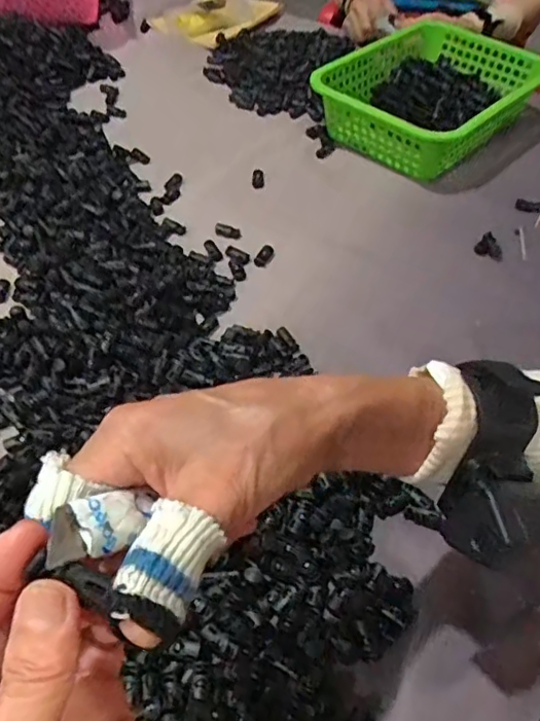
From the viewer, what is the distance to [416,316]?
620mm

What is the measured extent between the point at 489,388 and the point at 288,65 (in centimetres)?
75.8

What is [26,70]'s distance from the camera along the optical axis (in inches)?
33.01

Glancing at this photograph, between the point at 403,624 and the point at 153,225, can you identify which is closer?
the point at 403,624

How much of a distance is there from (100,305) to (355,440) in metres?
0.361

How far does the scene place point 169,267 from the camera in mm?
586

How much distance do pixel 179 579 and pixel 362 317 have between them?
45.8 centimetres

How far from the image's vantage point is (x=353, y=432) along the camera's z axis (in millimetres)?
235

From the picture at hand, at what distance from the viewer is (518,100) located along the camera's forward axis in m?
0.750

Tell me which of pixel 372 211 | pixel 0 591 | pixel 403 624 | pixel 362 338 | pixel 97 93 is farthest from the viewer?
pixel 97 93

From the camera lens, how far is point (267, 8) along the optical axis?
1.019 metres

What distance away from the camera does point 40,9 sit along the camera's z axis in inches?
35.99

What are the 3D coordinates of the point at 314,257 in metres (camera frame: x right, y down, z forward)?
(0.049, -0.112, 0.641)

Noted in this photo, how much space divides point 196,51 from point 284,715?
3.045 feet

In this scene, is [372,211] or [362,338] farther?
[372,211]

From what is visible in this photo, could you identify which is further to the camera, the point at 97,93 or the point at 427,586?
the point at 97,93

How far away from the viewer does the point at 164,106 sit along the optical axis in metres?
0.871

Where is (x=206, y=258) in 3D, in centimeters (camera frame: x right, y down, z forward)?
(-6.8, -10.8, 62.9)

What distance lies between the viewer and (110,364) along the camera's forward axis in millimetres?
499

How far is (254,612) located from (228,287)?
0.330 metres

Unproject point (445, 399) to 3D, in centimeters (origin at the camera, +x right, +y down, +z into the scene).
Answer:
(7.8, 1.8, 25.6)

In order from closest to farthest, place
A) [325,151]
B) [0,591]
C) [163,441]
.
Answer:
[0,591], [163,441], [325,151]

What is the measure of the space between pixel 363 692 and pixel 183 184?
587mm
